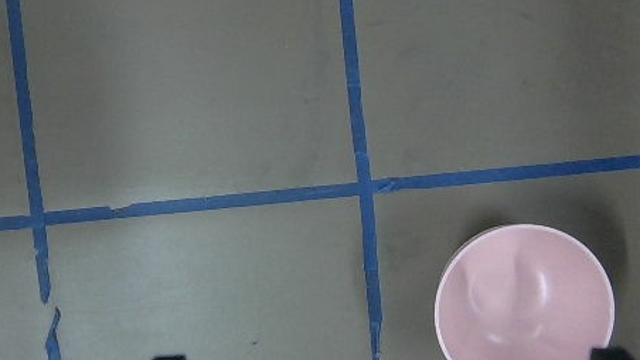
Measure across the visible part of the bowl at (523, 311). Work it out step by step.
Physical span: about 11.7 cm
Edge pixels: (435, 312), (613, 312)
Span in pixels = 613 - 435 = 178 px
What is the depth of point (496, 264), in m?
0.48
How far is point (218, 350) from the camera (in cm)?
49.3
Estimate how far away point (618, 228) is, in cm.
48.6
